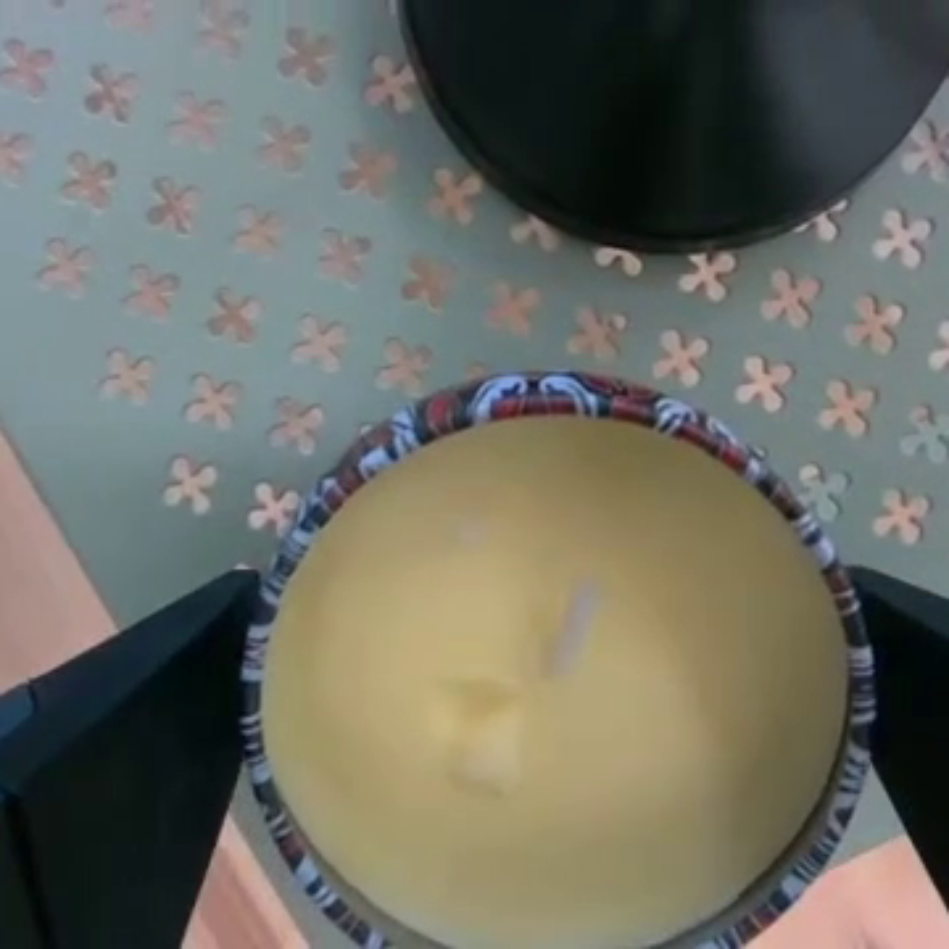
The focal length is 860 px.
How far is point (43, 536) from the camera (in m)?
0.27
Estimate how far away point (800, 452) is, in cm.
11.1
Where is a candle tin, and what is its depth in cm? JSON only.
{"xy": [554, 670], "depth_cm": 9.6}
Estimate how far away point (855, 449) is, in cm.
11.1
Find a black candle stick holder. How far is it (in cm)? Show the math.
Location: (686, 96)
Edge pixels: (444, 126), (910, 126)
Size in pixels = 910 - 444 = 466 px
True size ≈ 5.4 cm
Distance from the camera = focal length · true size / size in pixels = 860 · 5.4 / 466 = 10.0 cm
